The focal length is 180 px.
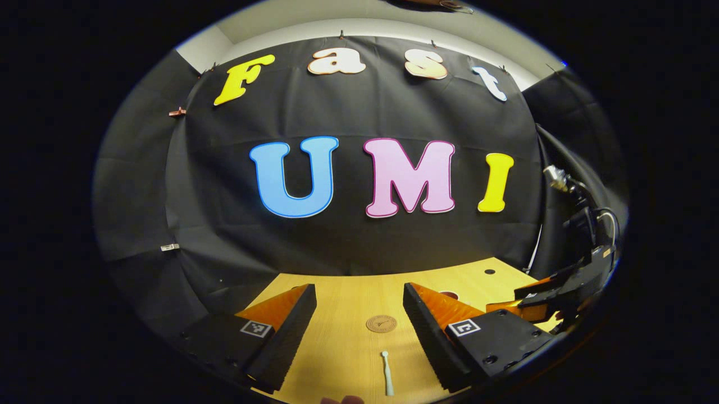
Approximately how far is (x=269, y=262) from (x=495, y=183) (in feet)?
3.58

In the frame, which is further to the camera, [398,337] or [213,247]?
[213,247]

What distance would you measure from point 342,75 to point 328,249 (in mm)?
822

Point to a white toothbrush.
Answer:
[387, 372]

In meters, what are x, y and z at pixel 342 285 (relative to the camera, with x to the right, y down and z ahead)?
(-0.067, 0.373, 0.674)

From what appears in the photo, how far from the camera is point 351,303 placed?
550 mm

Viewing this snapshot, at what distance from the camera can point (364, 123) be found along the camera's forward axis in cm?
58.5

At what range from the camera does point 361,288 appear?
0.65 meters

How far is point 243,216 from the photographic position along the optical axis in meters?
0.62

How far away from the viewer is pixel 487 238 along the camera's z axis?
0.70 metres

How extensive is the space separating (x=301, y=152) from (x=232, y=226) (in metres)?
0.45

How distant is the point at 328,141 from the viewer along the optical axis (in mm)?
586

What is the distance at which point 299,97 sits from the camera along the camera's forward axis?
21.75 inches

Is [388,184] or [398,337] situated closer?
[398,337]

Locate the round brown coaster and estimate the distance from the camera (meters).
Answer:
(381, 324), 0.433 meters

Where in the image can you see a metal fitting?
[559,179]

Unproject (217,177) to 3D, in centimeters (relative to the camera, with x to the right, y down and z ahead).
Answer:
(-60.0, -13.8, 57.6)

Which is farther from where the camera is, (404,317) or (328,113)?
(328,113)

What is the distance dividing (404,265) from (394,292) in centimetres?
15.4

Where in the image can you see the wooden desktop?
(348, 348)

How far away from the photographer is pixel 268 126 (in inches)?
22.14
